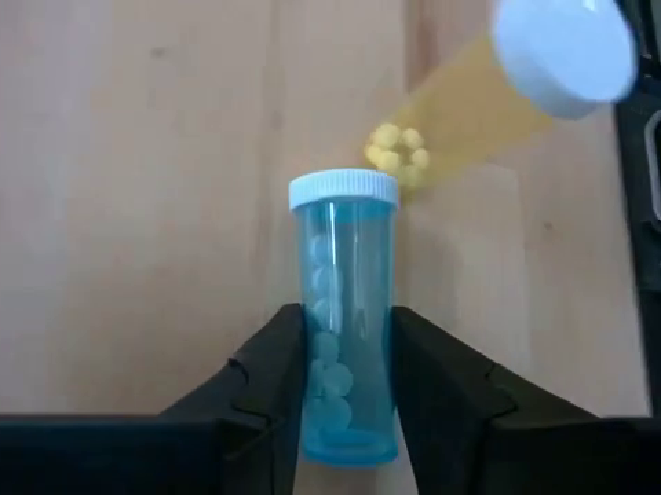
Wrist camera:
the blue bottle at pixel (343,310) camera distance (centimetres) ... 9.2
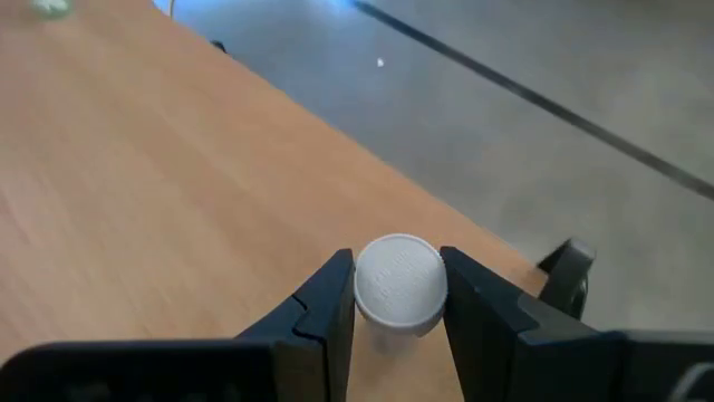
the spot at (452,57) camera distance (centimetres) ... 168.5
